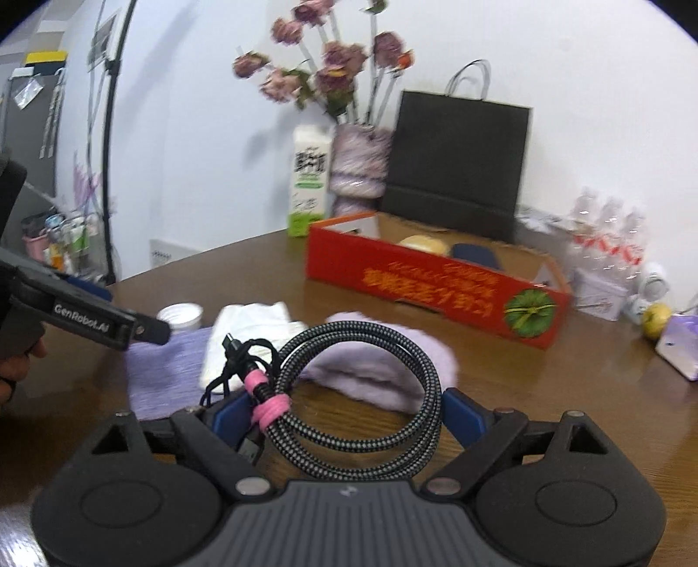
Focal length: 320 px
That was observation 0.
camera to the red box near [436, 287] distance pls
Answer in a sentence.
The red box near [436, 287] sits 35.7 cm from the camera.
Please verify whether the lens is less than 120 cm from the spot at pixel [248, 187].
Yes.
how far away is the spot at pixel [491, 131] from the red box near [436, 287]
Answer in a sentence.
The direct distance between the red box near [436, 287] and the spot at pixel [491, 131] works out to 34.0 cm.
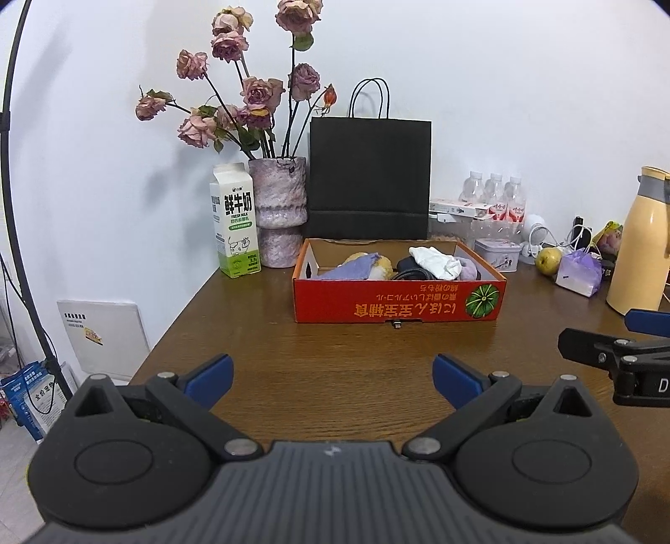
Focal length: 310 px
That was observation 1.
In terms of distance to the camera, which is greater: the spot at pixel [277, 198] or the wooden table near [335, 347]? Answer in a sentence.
As for the spot at pixel [277, 198] and the wooden table near [335, 347], the farther away is the spot at pixel [277, 198].
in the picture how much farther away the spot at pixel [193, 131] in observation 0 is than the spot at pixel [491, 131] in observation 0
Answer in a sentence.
The spot at pixel [193, 131] in observation 0 is more remote from the camera than the spot at pixel [491, 131] in observation 0 by 40.4 cm.
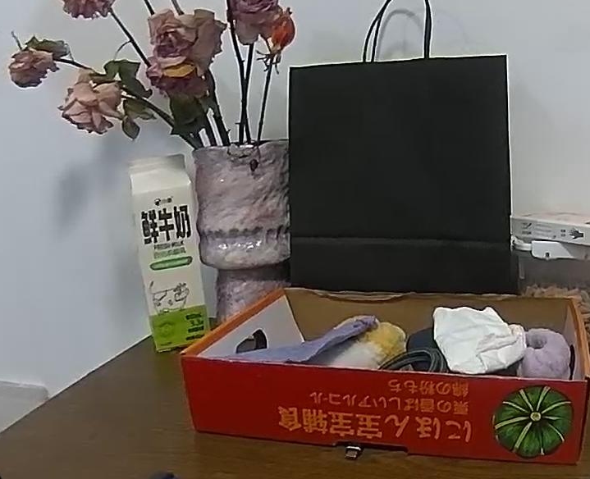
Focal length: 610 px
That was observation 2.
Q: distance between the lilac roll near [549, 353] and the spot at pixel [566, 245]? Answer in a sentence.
The 3D distance between the lilac roll near [549, 353] and the spot at pixel [566, 245] comes to 17.2 cm.
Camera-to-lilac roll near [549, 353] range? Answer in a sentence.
The lilac roll near [549, 353] sits 46.8 cm from the camera.
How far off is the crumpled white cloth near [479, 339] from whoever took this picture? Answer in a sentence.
Along the camera's viewing axis, the crumpled white cloth near [479, 339] is 48.3 cm out.
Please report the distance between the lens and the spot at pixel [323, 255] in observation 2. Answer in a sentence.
The distance from the camera to the spot at pixel [323, 255] in observation 2 is 70.5 cm.
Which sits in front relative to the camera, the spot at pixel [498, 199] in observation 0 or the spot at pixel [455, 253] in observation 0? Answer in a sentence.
Between the spot at pixel [498, 199] in observation 0 and the spot at pixel [455, 253] in observation 0, the lens is nearest to the spot at pixel [455, 253] in observation 0.
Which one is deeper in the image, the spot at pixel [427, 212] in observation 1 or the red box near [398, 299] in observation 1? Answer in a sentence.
Of the red box near [398, 299] in observation 1 and the spot at pixel [427, 212] in observation 1, the more remote from the camera is the spot at pixel [427, 212] in observation 1.
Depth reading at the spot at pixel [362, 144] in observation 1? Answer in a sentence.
The camera is separated from the spot at pixel [362, 144] in observation 1 by 59.6 cm.
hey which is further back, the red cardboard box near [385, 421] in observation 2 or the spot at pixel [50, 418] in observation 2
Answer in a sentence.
When the red cardboard box near [385, 421] in observation 2 and the spot at pixel [50, 418] in observation 2 are compared by camera distance, the farther is the spot at pixel [50, 418] in observation 2.
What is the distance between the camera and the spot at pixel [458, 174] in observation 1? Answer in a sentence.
The spot at pixel [458, 174] in observation 1 is at a depth of 71.8 cm.
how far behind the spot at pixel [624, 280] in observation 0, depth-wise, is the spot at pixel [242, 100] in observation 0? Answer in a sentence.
The extra depth of the spot at pixel [242, 100] in observation 0 over the spot at pixel [624, 280] in observation 0 is 27.4 cm.
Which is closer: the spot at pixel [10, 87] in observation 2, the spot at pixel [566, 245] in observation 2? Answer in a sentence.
Between the spot at pixel [10, 87] in observation 2 and the spot at pixel [566, 245] in observation 2, the one closer to the camera is the spot at pixel [566, 245] in observation 2.
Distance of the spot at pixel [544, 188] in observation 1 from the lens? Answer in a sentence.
The camera is separated from the spot at pixel [544, 188] in observation 1 by 72.1 cm.
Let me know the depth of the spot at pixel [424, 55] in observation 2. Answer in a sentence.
The distance between the lens and the spot at pixel [424, 55] in observation 2 is 71.3 cm.
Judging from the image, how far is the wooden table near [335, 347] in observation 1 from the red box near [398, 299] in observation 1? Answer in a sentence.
distance from the wooden table near [335, 347] in observation 1 to the red box near [398, 299] in observation 1 is roughly 11.5 cm
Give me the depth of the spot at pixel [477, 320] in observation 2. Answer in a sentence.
As far as I can tell, the spot at pixel [477, 320] in observation 2 is 52.2 cm from the camera.
